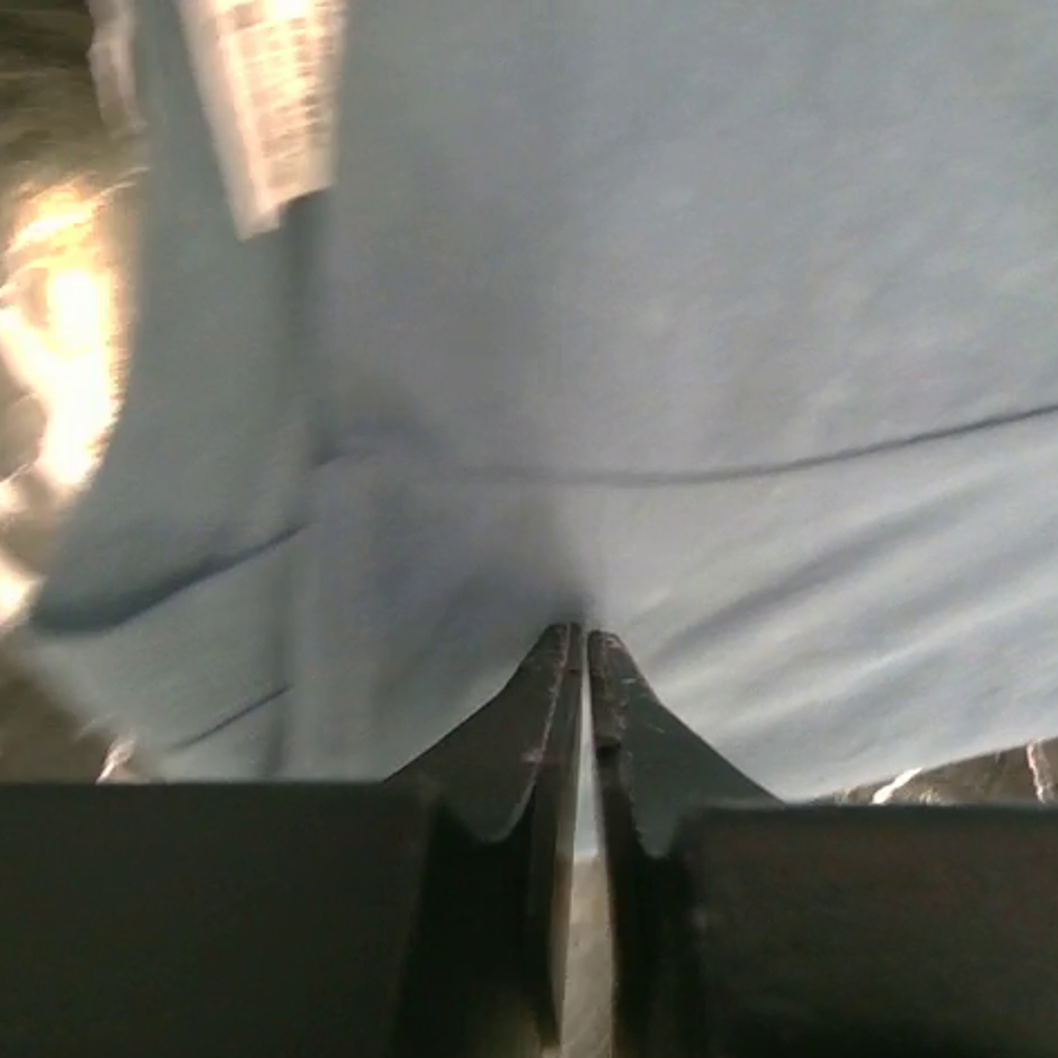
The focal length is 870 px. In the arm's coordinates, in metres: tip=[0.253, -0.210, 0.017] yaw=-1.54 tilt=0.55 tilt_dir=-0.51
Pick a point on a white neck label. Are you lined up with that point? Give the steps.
White neck label: pixel (268, 90)
Spot straight below the gripper: (564, 622)
Gap right in the image ≈ -0.040 m
Gap up in the image ≈ 0.086 m
Image right, in the arm's axes = (cos(yaw), sin(yaw)) = (cos(-1.54), sin(-1.54)) = (0.031, -1.000)
Image up, in the arm's axes = (-sin(yaw), cos(yaw)) = (1.000, 0.031)
Move = gap right × image right + gap up × image up = -0.040 × (0.031, -1.000) + 0.086 × (1.000, 0.031) = (0.085, 0.043) m
Goal = tip + move = (0.253, -0.210) + (0.085, 0.043) = (0.338, -0.167) m
Distance to move = √(0.085² + 0.043²) = 0.095 m
Lined up (within 0.02 m)? 0.095 ≥ 0.02, so no
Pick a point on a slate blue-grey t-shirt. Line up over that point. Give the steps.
Slate blue-grey t-shirt: pixel (771, 291)
Spot straight below the gripper: (564, 622)
Gap right in the image ≈ 0.035 m
Gap up in the image ≈ 0.059 m
Image right, in the arm's axes = (cos(yaw), sin(yaw)) = (cos(-1.54), sin(-1.54)) = (0.031, -1.000)
Image up, in the arm's axes = (-sin(yaw), cos(yaw)) = (1.000, 0.031)
Move = gap right × image right + gap up × image up = 0.035 × (0.031, -1.000) + 0.059 × (1.000, 0.031) = (0.060, -0.033) m
Goal = tip + move = (0.253, -0.210) + (0.060, -0.033) = (0.313, -0.243) m
Distance to move = √(0.060² + (-0.033)²) = 0.068 m
Lined up before moving (within 0.02 m)? 0.068 ≥ 0.02, so no
